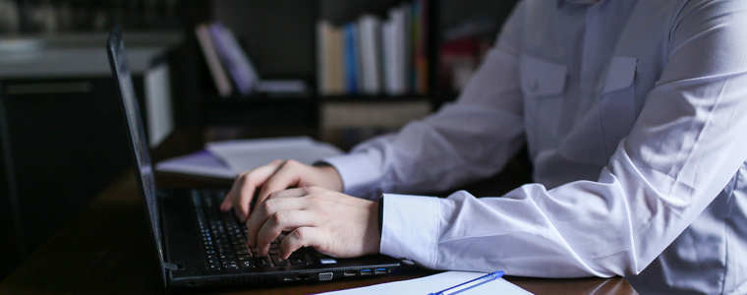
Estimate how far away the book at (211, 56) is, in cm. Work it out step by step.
Edges: (198, 24), (228, 97)
Real size ≈ 31.9 cm
Size in pixels = sqrt((228 - 198)^2 + (97 - 24)^2) = 79 px
Focal length ≈ 590 px
Distance from the camera = focal length * real size / size in pixels = 590 * 31.9 / 79 = 238.2 cm
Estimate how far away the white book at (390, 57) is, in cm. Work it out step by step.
Edges: (388, 19), (390, 95)
Real size ≈ 31.6 cm
Size in pixels = sqrt((390 - 388)^2 + (95 - 19)^2) = 76 px
Distance from the camera = focal length * real size / size in pixels = 590 * 31.6 / 76 = 245.3 cm
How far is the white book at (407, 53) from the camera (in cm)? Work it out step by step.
Edges: (405, 2), (407, 92)
Real size ≈ 38.0 cm
Size in pixels = sqrt((407 - 405)^2 + (92 - 2)^2) = 90 px
Distance from the camera = focal length * real size / size in pixels = 590 * 38.0 / 90 = 249.1 cm
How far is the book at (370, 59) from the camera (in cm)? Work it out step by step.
Edges: (368, 14), (371, 94)
Real size ≈ 33.4 cm
Size in pixels = sqrt((371 - 368)^2 + (94 - 14)^2) = 80 px
Distance from the camera = focal length * real size / size in pixels = 590 * 33.4 / 80 = 246.3 cm
